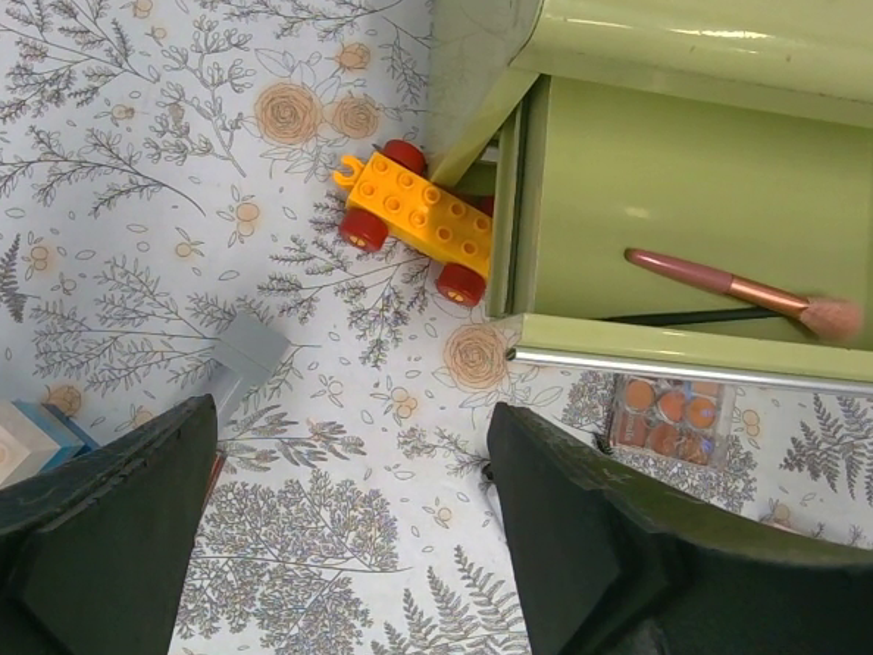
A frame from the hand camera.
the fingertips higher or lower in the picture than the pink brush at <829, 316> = lower
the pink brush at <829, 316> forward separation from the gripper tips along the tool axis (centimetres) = 13
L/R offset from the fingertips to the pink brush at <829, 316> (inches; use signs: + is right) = 9
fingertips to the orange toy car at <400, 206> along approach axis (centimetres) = 20
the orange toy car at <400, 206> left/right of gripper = right
